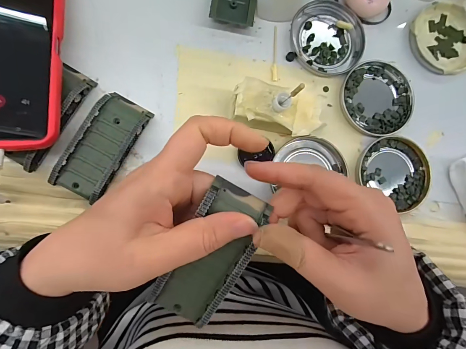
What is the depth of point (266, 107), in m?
0.242
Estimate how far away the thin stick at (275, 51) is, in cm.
28.6
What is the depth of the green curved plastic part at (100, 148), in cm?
25.0
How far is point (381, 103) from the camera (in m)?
0.290
